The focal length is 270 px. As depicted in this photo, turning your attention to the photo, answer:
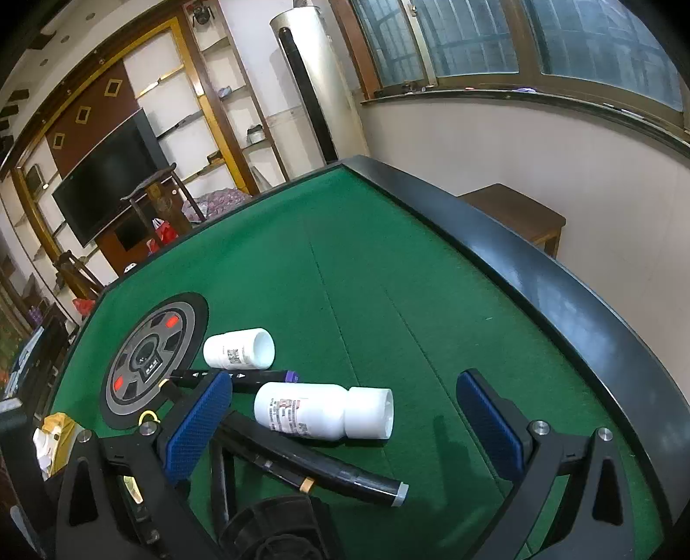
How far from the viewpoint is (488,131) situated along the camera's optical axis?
33.11 inches

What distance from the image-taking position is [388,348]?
186mm

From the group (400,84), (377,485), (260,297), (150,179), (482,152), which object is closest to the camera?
(377,485)

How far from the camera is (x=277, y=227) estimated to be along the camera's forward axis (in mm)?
426

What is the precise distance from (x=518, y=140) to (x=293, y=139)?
1749mm

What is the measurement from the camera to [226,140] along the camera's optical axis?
1721mm

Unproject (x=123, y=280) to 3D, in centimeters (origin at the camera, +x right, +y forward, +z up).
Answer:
(-65.0, 58.4, 0.8)

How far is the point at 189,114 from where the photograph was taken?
5.120ft

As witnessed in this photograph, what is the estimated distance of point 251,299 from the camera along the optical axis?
28.9 centimetres

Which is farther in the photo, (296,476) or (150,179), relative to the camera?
(150,179)

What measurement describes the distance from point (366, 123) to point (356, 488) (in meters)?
2.169

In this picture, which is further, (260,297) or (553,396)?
(260,297)

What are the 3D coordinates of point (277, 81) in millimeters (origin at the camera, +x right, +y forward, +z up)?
(-539, 1670, 1606)

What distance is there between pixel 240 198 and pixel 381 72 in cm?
141.7

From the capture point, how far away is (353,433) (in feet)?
0.400

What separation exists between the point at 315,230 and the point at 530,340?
11.88 inches

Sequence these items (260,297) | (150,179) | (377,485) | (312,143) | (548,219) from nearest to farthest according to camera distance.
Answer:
(377,485)
(260,297)
(548,219)
(150,179)
(312,143)

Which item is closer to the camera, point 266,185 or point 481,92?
point 481,92

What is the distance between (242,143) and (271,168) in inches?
13.13

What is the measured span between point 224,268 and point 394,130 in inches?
62.42

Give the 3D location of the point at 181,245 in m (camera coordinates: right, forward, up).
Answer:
(-0.409, 0.577, 0.092)

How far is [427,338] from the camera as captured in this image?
18.1cm

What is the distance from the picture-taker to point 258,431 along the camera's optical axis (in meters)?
0.130
